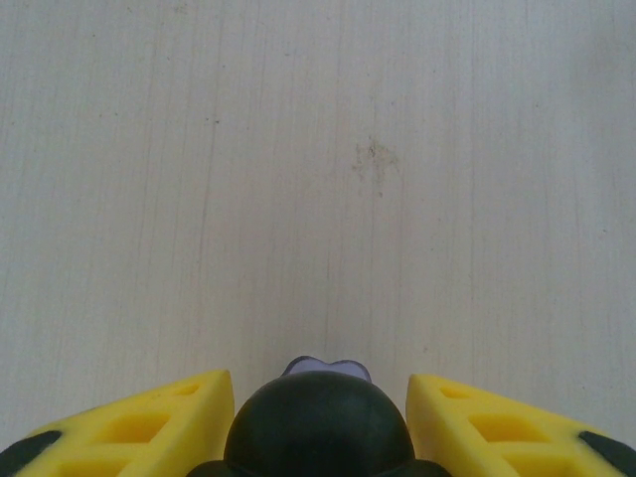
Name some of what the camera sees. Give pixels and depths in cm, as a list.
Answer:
- dark figurine (317, 443): 6.5 cm

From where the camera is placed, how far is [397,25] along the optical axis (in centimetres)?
12.3

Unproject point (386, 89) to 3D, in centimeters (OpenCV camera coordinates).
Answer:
(2.1, -4.7, 12.0)

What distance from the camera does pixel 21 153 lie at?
116 millimetres

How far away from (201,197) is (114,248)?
2.9cm

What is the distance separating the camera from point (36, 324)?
11.0 cm

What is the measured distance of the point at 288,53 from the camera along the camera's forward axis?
12.1cm

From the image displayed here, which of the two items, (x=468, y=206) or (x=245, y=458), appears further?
(x=468, y=206)

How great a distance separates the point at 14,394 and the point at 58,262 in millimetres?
37

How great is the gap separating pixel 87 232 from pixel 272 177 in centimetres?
5.6

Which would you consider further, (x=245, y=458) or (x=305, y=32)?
(x=305, y=32)

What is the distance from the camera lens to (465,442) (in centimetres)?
6.1

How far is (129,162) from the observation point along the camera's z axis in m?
0.12

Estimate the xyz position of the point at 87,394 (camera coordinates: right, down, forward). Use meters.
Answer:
(-0.064, 0.042, 0.107)

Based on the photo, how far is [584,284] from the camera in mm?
113

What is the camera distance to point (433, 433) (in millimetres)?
74

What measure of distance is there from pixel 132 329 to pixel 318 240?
2.29 inches
